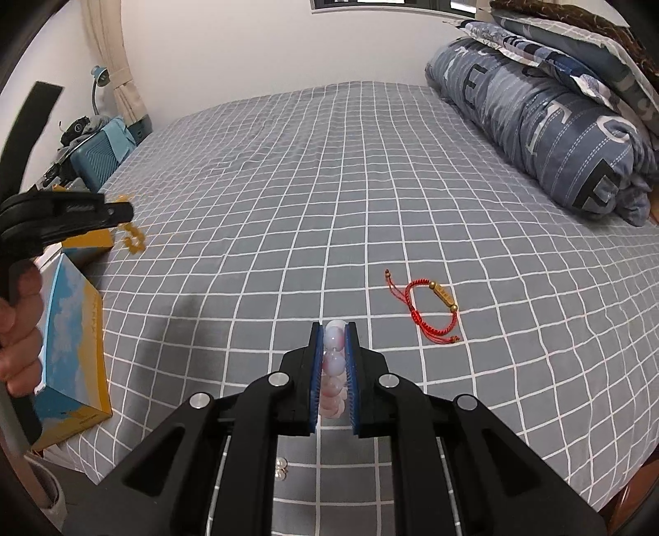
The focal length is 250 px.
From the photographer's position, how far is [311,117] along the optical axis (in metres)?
0.738

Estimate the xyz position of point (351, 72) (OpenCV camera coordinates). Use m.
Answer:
(0.063, -0.827, 0.839)

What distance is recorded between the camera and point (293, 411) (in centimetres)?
6.3

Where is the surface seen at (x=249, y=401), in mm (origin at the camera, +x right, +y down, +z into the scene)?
(-25, 37, 61)

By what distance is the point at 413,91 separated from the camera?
31.36 inches

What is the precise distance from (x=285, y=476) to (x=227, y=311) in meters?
0.191

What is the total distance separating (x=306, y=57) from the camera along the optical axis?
0.787m

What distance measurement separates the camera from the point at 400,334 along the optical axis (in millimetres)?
242

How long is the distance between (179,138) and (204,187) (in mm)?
564

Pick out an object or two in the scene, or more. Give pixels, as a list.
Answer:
- red cord bracelet (428, 305)
- pale pink bead bracelet (334, 363)

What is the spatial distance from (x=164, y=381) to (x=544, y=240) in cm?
54.5

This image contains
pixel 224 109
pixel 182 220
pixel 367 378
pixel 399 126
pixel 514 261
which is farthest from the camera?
pixel 224 109

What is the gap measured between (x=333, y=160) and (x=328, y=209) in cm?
20.2

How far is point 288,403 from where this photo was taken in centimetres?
6.6

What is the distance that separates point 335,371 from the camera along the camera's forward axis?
107mm

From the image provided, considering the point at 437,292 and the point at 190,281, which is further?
the point at 190,281

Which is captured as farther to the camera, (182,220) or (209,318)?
(182,220)

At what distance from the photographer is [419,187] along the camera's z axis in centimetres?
42.3
